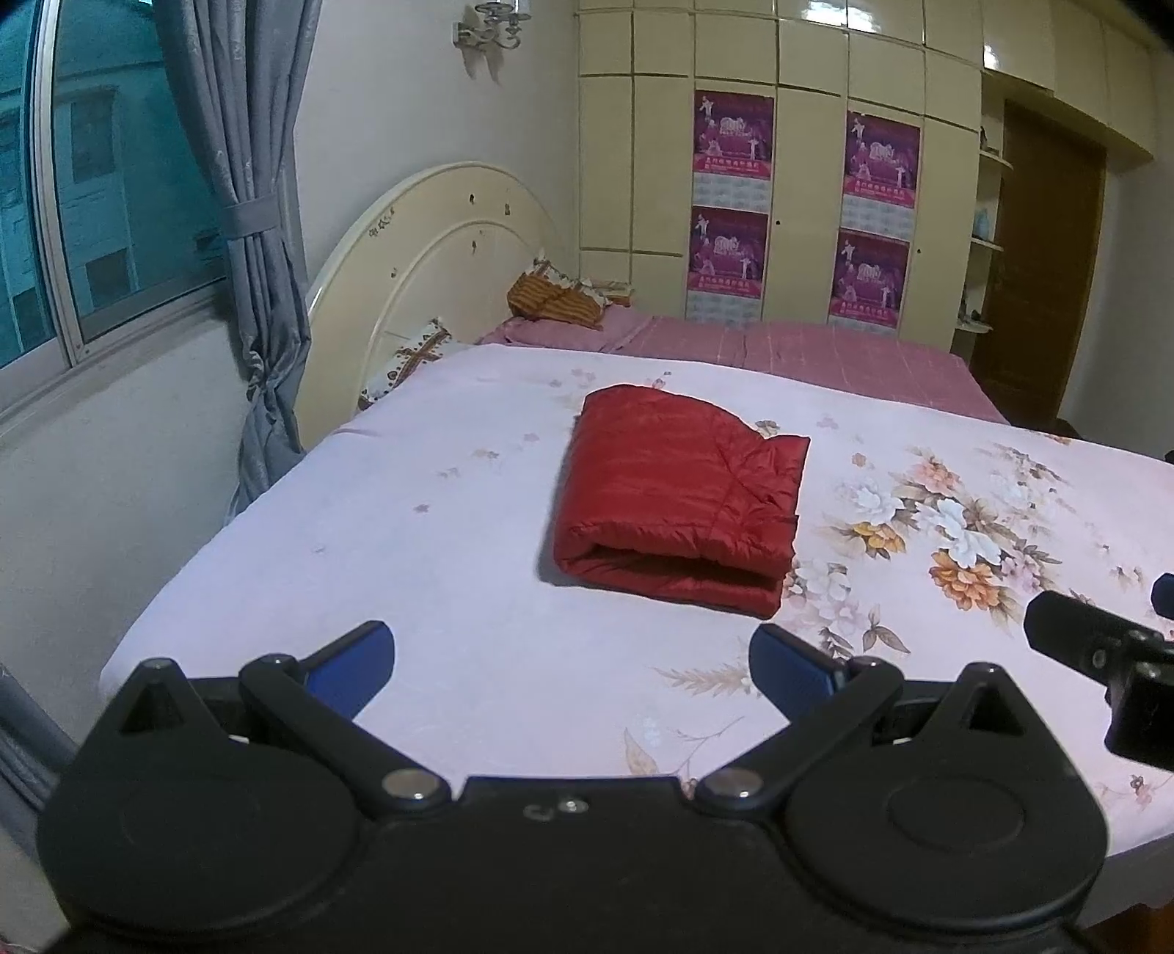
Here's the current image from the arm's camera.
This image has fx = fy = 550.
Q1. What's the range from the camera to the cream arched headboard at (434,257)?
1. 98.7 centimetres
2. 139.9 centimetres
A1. 2

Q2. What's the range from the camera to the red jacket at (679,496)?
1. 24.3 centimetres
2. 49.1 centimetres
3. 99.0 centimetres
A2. 2

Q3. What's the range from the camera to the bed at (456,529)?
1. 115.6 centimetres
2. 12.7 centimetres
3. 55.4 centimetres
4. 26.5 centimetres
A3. 3

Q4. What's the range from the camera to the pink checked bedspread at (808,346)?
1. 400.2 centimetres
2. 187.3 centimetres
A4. 2

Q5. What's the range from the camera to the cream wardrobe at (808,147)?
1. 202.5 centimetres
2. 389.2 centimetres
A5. 1

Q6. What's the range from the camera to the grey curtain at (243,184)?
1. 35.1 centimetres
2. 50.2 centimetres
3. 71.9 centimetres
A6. 3

